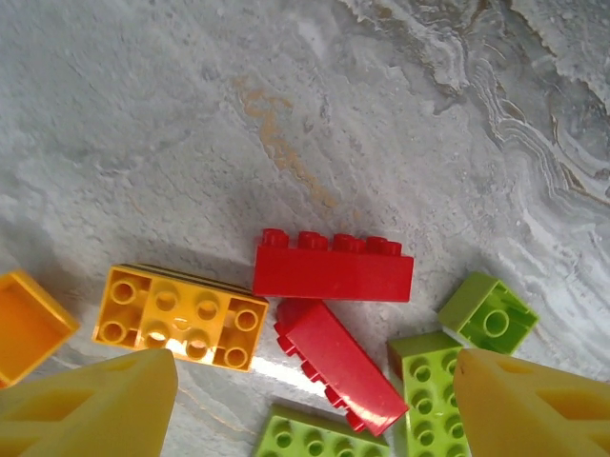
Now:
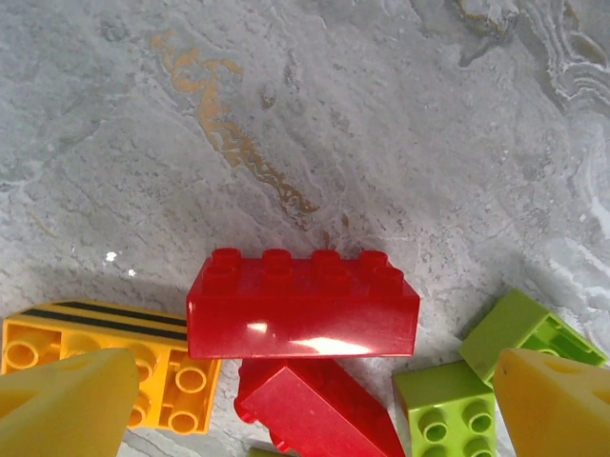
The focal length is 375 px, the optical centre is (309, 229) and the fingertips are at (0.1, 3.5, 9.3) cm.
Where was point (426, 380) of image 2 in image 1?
[413, 341]
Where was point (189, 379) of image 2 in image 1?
[244, 320]
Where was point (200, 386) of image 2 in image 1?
[253, 325]
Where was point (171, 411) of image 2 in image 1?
[225, 350]
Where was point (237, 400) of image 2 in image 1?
[283, 334]
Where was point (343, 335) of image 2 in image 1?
[362, 283]
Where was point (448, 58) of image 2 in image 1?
[426, 109]
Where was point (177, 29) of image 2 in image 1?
[252, 76]
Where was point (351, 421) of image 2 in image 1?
[365, 354]
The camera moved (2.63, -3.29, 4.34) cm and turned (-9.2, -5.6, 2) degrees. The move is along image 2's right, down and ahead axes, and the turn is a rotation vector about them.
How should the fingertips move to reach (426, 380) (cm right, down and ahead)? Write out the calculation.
Same point in image 1: (413, 341)
Lens distortion: small
Corrected for the turn = (413, 341) rotated by (9.2, 5.6, -2) degrees = (452, 276)
Parallax in y = 276 - 380 = -104 px
Pixels from centre = 276 - 229 = 47 px
Depth = (focal length * move down - pixels from centre * move ahead) / parallax = (375 * (-3.29) - 47 * 4.34) / (-104) = (-1233.75 - 203.98) / (-104) = -1437.73 / (-104) = 13.8 cm
Right of the camera = (x - centre x) * depth / focal length = (426 - 309) * 13.8 / 375 = 4.3 cm
Down from the camera = (y - centre y) * depth / focal length = (380 - 229) * 13.8 / 375 = 5.6 cm
From the fingertips = (right, down, depth) - fingertips = (4.3, 5.6, 13.8) - (0.1, 3.5, 9.3) = (4.2, 2.1, 4.5) cm
Between the fingers? no
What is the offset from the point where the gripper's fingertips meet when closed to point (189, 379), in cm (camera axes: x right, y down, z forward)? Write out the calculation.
Same point in image 1: (244, 320)
Lens distortion: small
Corrected for the turn = (244, 320) rotated by (9.2, 5.6, -2) degrees = (285, 259)
Parallax in y = 259 - 379 = -120 px
Pixels from centre = 259 - 229 = 30 px
Depth = (focal length * move down - pixels from centre * move ahead) / parallax = (375 * (-3.29) - 30 * 4.34) / (-120) = (-1233.75 - 130.2) / (-120) = -1363.95 / (-120) = 11.4 cm
Right of the camera = (x - centre x) * depth / focal length = (189 - 309) * 11.4 / 375 = -3.6 cm
Down from the camera = (y - centre y) * depth / focal length = (379 - 229) * 11.4 / 375 = 4.6 cm
From the fingertips = (right, down, depth) - fingertips = (-3.6, 4.6, 11.4) - (0.1, 3.5, 9.3) = (-3.7, 1.1, 2.1) cm
Between the fingers? maybe
